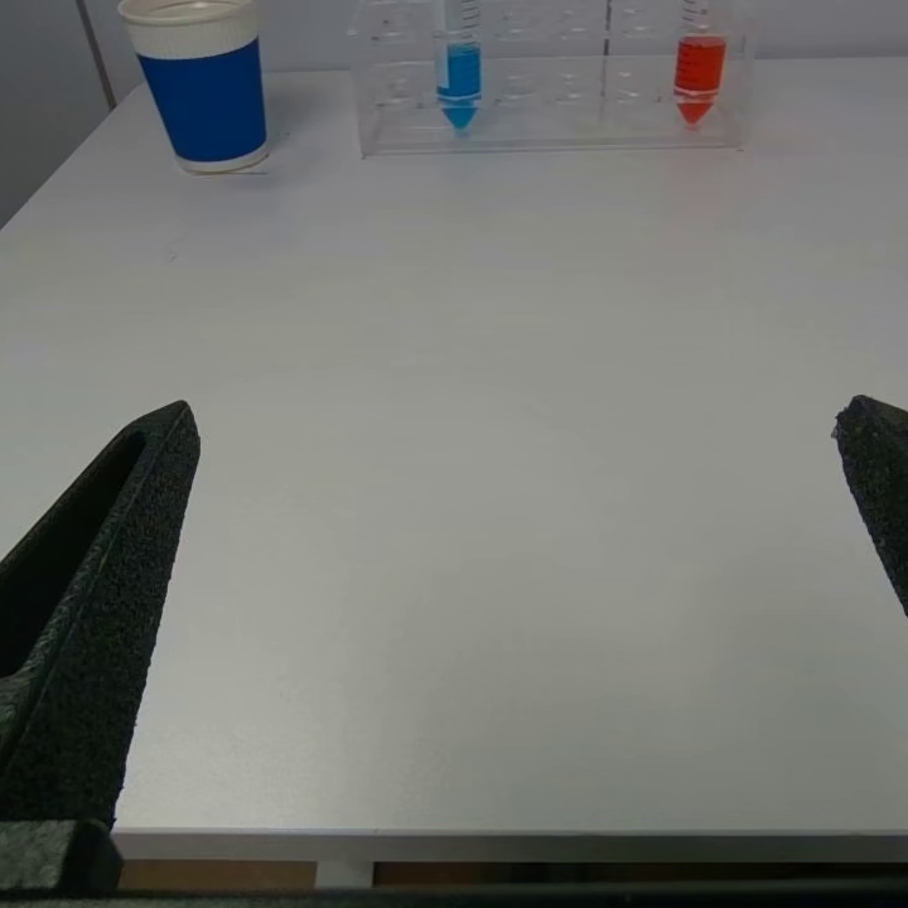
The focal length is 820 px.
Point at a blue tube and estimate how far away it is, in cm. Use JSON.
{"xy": [458, 83], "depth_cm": 49.0}
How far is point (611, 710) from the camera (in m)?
0.228
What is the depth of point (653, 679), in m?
0.235
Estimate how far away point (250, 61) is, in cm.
46.7
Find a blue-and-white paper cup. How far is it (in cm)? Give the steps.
Location: (207, 87)
Endpoints: (147, 88), (263, 80)
Size in pixels = √((263 - 147)² + (88 - 80)²) = 116 px
Actual size ≈ 6.7 cm
Depth = focal length · actual size / size in pixels = 820 · 6.7 / 116 = 47.4 cm
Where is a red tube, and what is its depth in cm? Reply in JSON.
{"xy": [699, 76], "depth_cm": 47.9}
